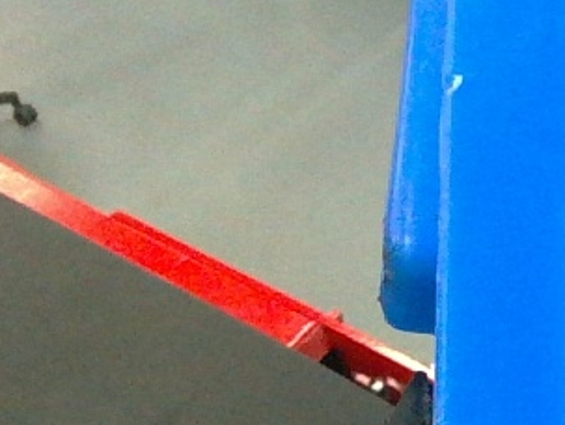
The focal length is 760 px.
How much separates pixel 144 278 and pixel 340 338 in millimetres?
187

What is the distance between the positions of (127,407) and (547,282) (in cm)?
42.8

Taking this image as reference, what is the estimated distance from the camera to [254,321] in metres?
0.457

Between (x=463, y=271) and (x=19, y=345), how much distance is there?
0.504 metres

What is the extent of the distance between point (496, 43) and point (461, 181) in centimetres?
1.8

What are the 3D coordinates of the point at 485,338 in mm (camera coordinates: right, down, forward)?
(19, 12, 70)

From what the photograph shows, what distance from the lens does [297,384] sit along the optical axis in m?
0.406

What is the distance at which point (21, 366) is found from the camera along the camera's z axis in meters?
0.516

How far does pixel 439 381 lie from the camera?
0.232ft

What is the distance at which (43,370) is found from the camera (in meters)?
0.510

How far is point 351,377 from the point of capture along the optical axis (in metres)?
0.432

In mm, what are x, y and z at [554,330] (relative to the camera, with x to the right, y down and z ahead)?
(26, 11, 68)

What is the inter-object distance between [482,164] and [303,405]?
34.0 centimetres

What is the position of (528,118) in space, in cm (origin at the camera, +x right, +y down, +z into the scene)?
(2.6, -1.0, 7.7)

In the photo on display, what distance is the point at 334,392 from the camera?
15.51 inches

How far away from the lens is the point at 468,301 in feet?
0.234

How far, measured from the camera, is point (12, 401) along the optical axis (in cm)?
49.0

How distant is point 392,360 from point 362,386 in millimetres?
35
